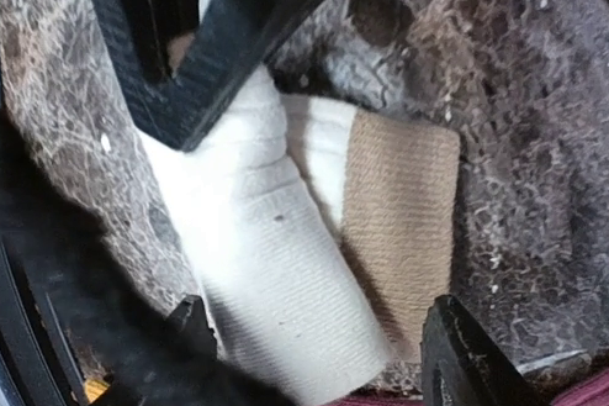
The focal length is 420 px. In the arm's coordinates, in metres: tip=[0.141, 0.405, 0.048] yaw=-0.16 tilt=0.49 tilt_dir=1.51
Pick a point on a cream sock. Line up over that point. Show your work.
Cream sock: pixel (380, 174)
Where the gripper would land: (323, 309)
Gap right in the picture: about 0.013 m
Gap up in the picture: about 0.026 m
Picture right, in the arm's axes = (cos(yaw), sin(yaw)) = (cos(-0.16), sin(-0.16)) = (0.987, -0.159)
Picture up, in the arm's axes = (-sin(yaw), cos(yaw)) = (0.159, 0.987)
Move = gap right * picture right + gap up * picture up = 0.013 * (0.987, -0.159) + 0.026 * (0.159, 0.987) = (0.017, 0.024) m
Target = tip + move = (0.141, 0.405) + (0.017, 0.024) = (0.158, 0.429) m
Length of the move = sqrt(0.017^2 + 0.024^2) = 0.029 m
Lined up already (within 0.02 m)? 0.029 >= 0.02, so no
